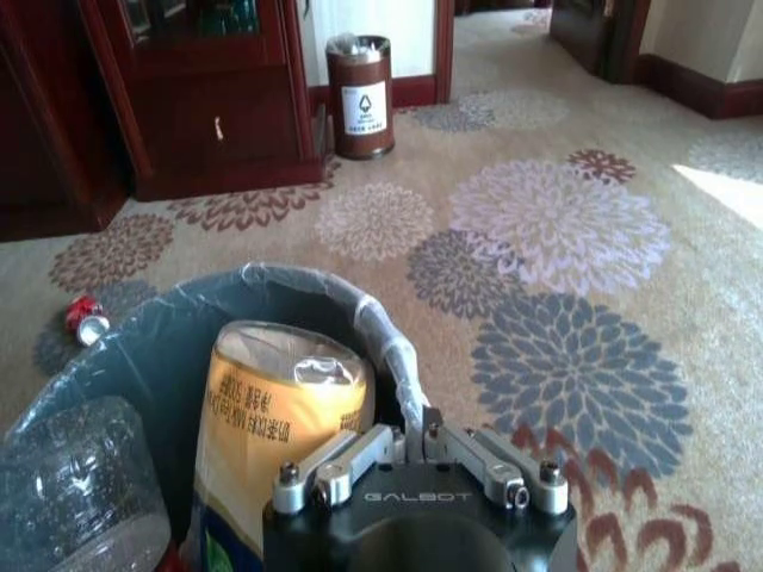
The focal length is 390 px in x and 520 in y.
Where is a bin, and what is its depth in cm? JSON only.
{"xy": [359, 76], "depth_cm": 122.4}
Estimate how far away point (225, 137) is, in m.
1.19
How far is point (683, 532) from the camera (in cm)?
52.5
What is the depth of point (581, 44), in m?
1.97
